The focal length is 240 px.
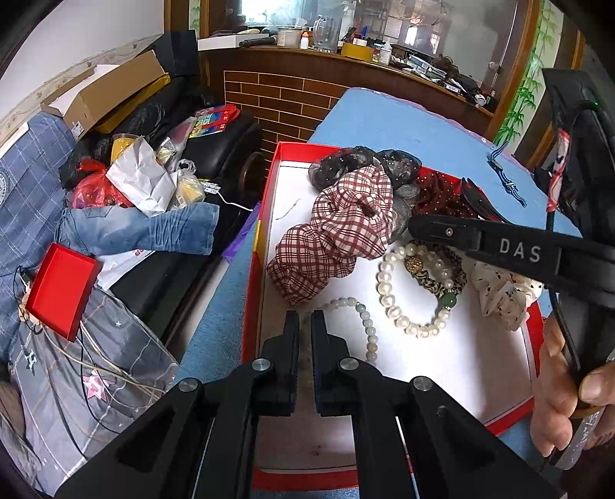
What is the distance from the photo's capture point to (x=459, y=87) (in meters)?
0.523

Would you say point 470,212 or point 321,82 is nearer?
point 470,212

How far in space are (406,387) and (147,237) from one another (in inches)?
25.91

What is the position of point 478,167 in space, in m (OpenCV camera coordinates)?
(0.351, -0.181, 0.359)

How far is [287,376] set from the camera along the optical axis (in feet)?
0.242

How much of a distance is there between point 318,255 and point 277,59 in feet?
2.934

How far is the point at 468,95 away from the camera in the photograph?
1.694ft

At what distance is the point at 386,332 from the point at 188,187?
70.6 centimetres

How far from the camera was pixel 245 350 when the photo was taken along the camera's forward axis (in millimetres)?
106

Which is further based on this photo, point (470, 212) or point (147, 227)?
point (147, 227)

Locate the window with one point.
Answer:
(253, 9)

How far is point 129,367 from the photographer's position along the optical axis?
440 mm

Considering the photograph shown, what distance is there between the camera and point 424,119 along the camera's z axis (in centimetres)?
46.2

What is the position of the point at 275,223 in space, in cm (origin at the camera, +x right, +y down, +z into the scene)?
(-2.4, -2.6, 18.5)

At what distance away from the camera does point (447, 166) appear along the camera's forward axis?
32.0 cm

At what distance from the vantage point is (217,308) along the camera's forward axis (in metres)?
0.148

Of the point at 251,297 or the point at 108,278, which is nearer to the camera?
the point at 251,297

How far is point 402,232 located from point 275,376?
0.154 metres
